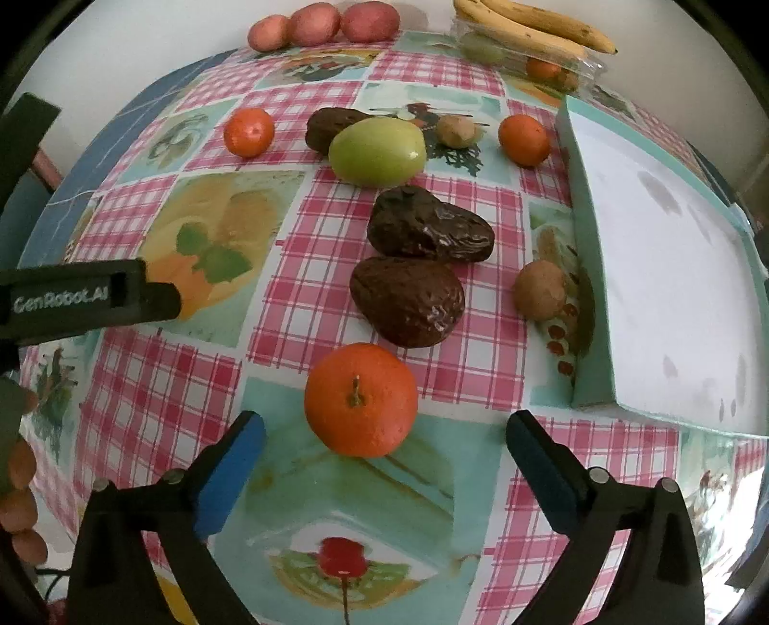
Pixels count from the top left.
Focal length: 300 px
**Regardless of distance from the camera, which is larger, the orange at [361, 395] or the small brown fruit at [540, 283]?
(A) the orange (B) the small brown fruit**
A

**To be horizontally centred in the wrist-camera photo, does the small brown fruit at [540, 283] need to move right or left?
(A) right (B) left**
B

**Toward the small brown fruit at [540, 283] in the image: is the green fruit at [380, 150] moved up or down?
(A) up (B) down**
B

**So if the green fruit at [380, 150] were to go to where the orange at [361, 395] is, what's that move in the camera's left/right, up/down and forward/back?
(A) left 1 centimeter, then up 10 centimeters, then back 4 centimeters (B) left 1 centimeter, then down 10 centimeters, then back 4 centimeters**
B

